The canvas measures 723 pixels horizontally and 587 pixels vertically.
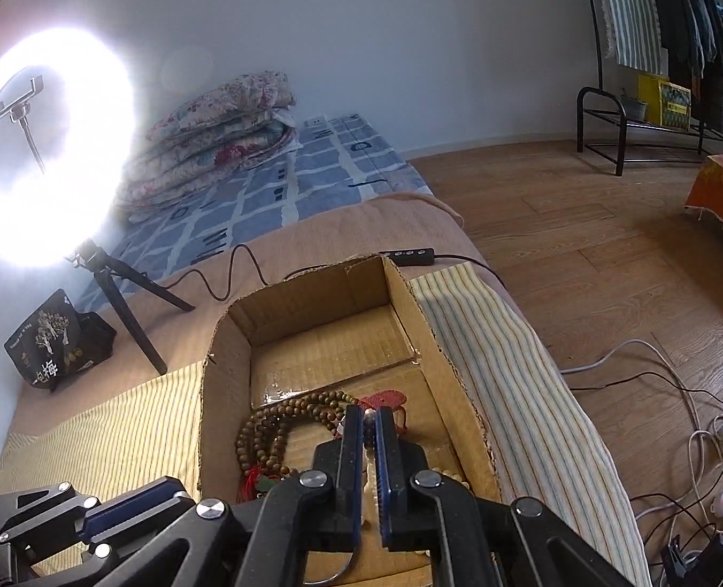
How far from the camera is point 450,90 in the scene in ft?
4.420

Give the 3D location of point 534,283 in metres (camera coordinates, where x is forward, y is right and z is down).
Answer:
(0.760, 0.440, -0.034)

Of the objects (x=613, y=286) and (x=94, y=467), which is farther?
(x=613, y=286)

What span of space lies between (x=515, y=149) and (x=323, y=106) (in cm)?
97.3

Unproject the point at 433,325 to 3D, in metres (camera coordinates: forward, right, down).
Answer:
(0.306, 0.069, 0.030)

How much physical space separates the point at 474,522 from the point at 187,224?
2.921 ft

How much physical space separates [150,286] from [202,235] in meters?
0.322

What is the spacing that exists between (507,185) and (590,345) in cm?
80.6

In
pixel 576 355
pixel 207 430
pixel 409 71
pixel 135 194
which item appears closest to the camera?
pixel 207 430

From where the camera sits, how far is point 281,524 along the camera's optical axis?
56 mm

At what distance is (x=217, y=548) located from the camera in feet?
0.157

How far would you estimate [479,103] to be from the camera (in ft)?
4.580

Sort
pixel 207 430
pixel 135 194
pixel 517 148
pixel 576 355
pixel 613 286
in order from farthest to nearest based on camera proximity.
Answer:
pixel 517 148
pixel 135 194
pixel 613 286
pixel 576 355
pixel 207 430

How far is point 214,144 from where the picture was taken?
938 mm

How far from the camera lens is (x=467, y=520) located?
0.057 meters

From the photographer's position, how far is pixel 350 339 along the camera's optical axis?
0.306m

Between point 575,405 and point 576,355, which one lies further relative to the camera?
point 576,355

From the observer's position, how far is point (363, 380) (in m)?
0.270

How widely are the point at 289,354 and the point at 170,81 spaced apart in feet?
4.879

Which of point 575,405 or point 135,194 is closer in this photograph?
point 575,405

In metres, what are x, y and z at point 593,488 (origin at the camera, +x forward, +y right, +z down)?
(0.159, 0.166, 0.133)

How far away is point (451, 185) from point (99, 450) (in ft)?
4.446

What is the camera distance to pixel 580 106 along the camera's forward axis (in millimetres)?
1152
